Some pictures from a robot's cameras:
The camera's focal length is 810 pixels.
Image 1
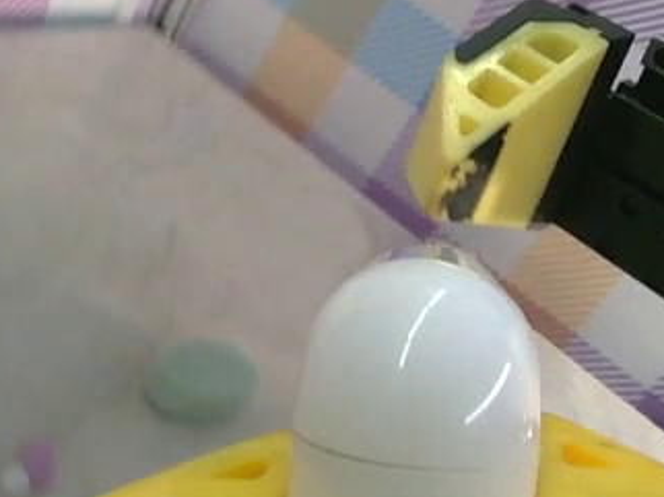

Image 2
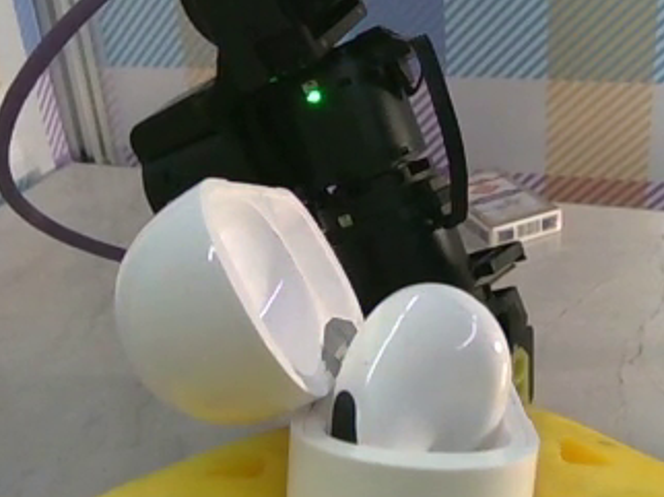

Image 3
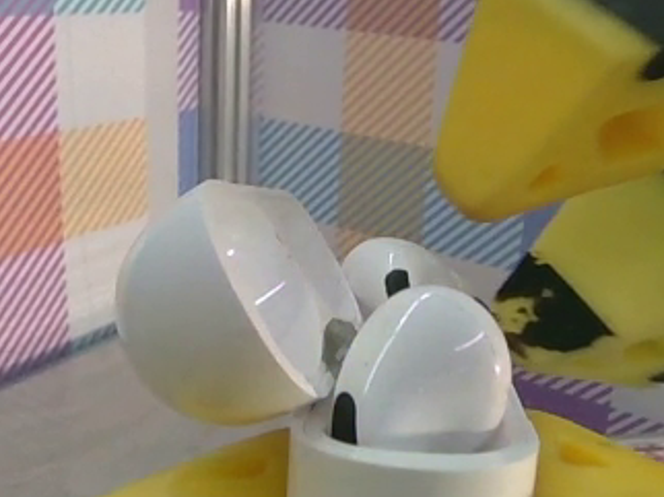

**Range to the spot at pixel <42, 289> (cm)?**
65.5 cm

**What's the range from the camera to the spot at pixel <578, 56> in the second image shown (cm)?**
65.0 cm

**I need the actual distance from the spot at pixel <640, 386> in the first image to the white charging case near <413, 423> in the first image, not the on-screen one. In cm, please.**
79.4 cm

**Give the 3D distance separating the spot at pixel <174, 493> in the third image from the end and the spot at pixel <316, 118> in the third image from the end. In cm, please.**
81.8 cm

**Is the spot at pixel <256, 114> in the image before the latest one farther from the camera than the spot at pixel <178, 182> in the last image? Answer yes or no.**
no

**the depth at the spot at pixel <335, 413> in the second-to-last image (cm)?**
6.8 cm

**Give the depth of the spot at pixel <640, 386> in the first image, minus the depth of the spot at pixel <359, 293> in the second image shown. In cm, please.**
43.3 cm

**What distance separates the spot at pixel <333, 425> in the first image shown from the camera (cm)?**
6.4 cm

